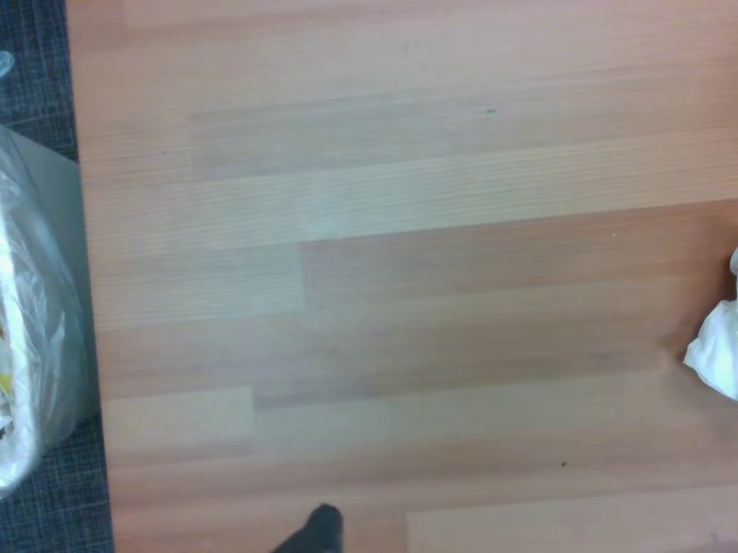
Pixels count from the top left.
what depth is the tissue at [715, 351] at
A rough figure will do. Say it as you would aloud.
four hundred eight millimetres
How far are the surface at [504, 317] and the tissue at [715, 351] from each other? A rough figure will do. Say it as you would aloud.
one hundred twenty-two millimetres
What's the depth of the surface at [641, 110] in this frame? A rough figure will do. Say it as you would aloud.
four hundred thirty-five millimetres
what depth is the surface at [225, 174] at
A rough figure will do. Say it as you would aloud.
four hundred thirty-nine millimetres
